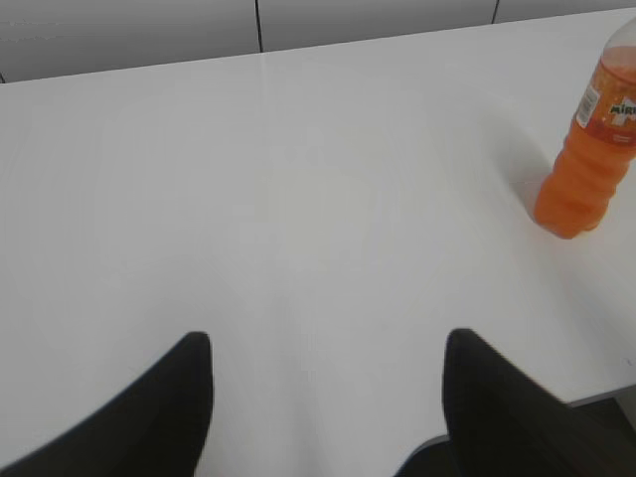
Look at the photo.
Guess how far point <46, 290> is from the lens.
About 14.1 inches.
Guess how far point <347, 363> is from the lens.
About 12.6 inches.
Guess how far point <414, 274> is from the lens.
About 14.6 inches.
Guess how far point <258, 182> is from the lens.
About 17.3 inches.
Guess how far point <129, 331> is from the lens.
About 13.2 inches.
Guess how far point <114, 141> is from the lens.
About 18.8 inches.
